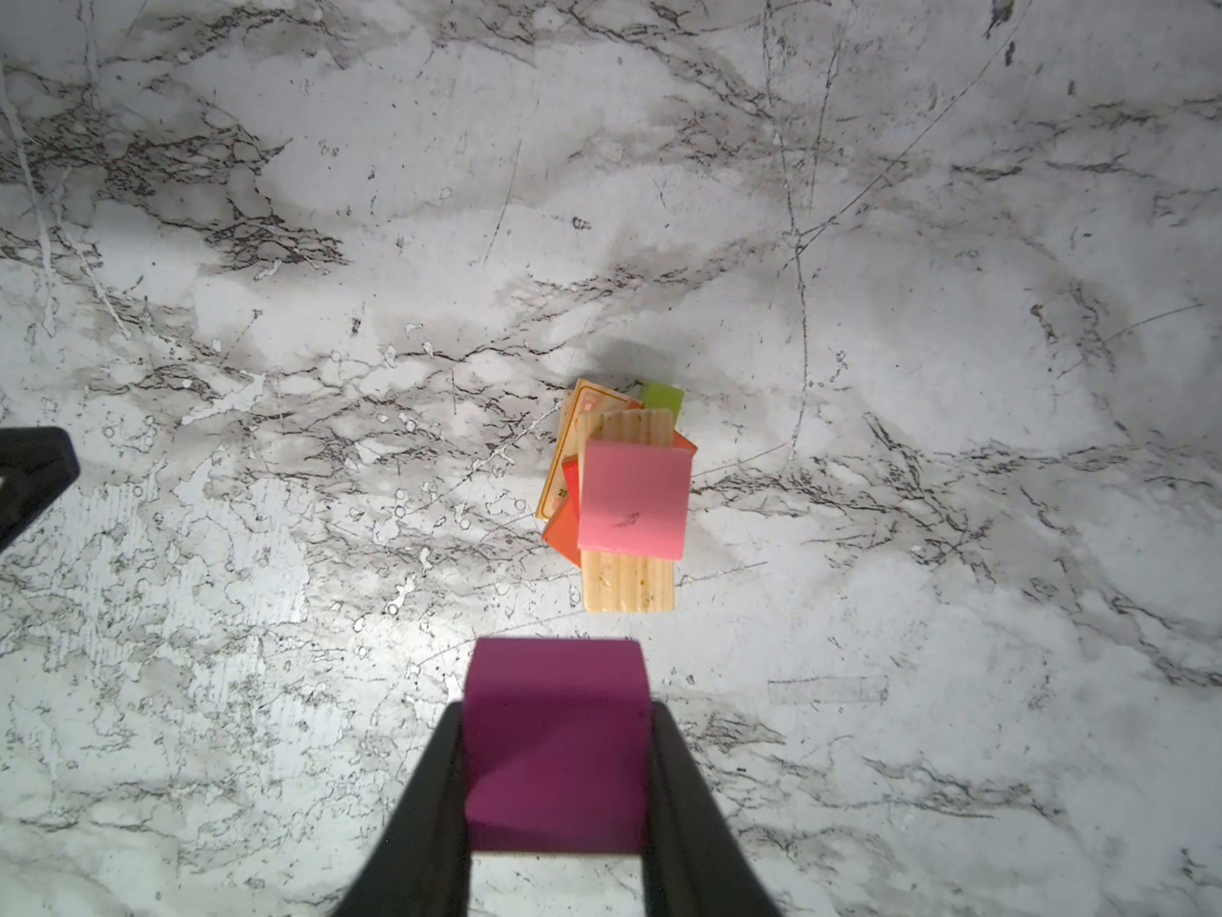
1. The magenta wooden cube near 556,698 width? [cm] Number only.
3.0
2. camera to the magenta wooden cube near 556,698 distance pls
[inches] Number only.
3.3
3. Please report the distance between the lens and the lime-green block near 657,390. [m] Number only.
0.214
